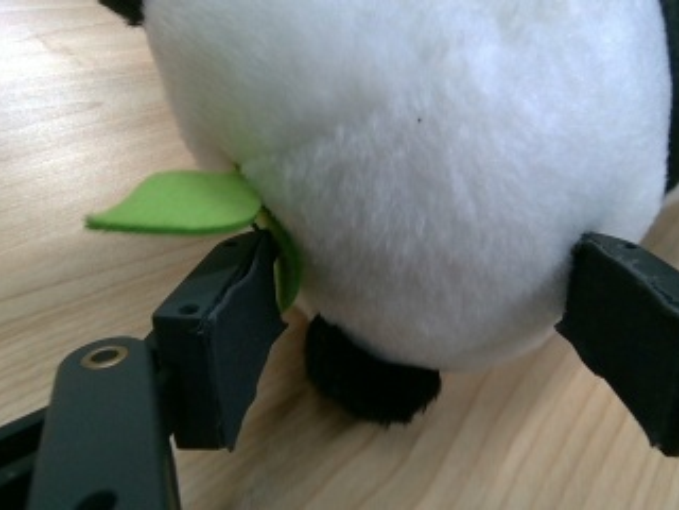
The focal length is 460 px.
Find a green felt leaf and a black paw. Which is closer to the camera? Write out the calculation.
Green felt leaf: pixel (175, 207), depth ≈ 7.6 cm
Black paw: pixel (372, 383), depth ≈ 12.5 cm
Compare the depths: 7.6 < 12.5
Closer: green felt leaf
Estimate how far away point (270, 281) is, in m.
0.091
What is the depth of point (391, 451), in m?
0.123
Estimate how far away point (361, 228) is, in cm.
9.6
